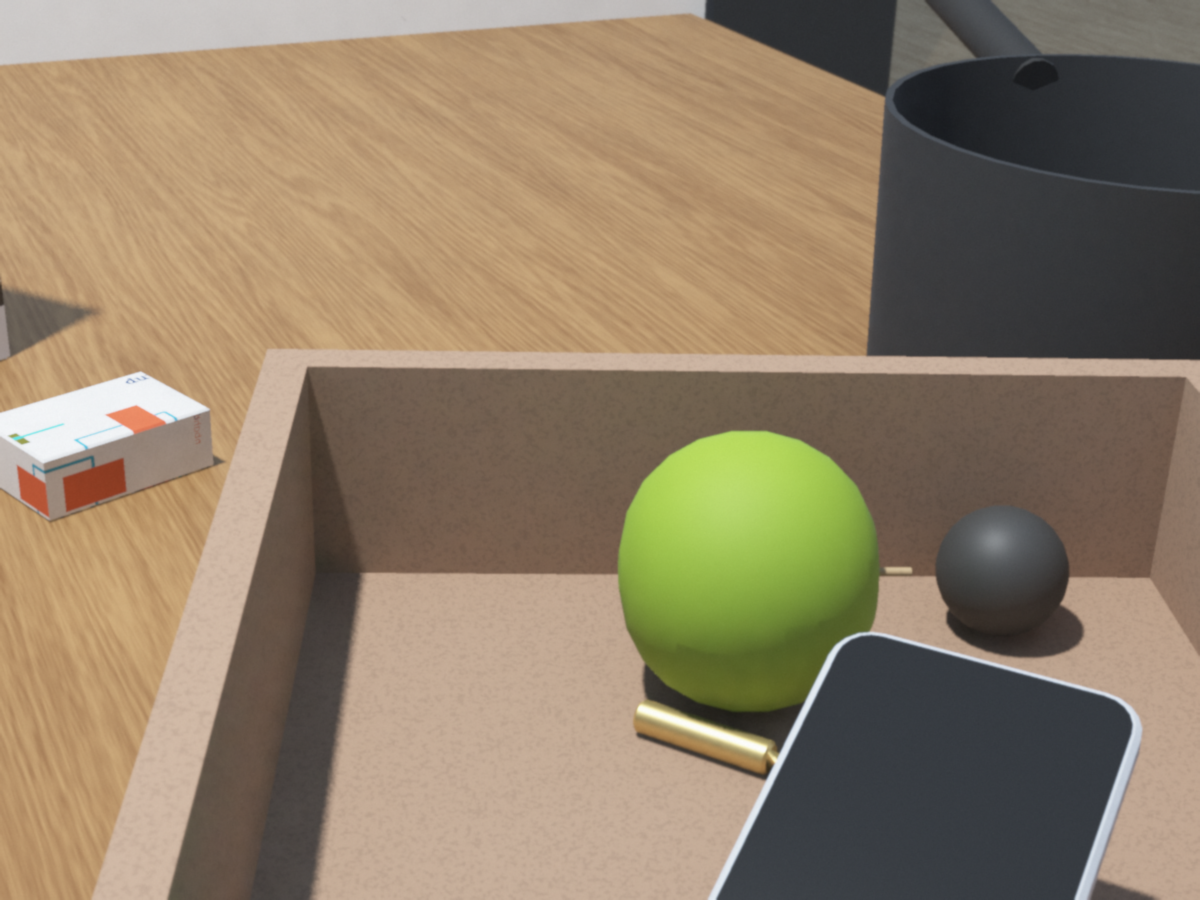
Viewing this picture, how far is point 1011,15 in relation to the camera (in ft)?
16.59

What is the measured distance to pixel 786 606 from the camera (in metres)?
0.48

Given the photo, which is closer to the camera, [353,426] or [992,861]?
[992,861]

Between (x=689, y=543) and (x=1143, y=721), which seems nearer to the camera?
(x=689, y=543)

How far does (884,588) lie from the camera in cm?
59.3

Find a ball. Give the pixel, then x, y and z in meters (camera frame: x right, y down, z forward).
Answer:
(1002, 570), at (0.119, 0.036, 0.545)

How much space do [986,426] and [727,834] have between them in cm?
17.4

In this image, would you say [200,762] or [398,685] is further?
[398,685]

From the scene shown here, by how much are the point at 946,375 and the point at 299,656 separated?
0.22m

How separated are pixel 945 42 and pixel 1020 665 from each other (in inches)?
172.88

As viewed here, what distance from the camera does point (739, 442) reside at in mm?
505

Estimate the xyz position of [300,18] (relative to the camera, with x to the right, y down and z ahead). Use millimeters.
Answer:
(-205, -295, 1255)

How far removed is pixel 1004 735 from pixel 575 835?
116mm

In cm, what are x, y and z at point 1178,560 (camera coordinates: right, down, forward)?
(18.2, 3.5, 57.9)

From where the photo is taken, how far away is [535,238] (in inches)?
35.60

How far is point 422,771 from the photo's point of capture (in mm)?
495

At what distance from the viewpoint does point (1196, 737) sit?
52.1 centimetres

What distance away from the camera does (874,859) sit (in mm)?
403
